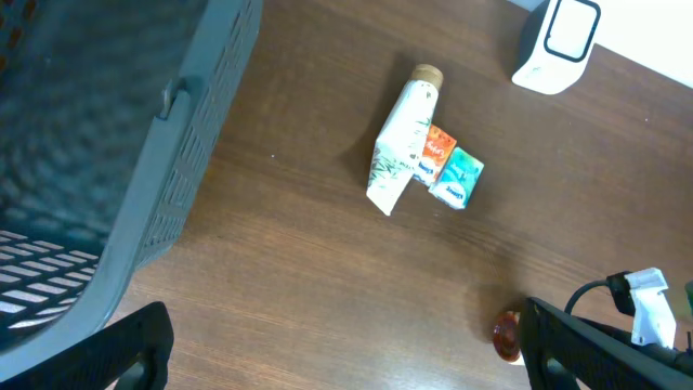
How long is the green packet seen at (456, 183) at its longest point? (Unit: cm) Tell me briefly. At full length, the green packet seen at (456, 183) measures close to 7.7cm.
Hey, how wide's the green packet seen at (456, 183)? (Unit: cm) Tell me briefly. The physical width of the green packet seen at (456, 183) comes out to 5.1cm.
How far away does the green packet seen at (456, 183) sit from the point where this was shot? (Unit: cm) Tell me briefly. The green packet seen at (456, 183) sits 49.0cm from the camera.
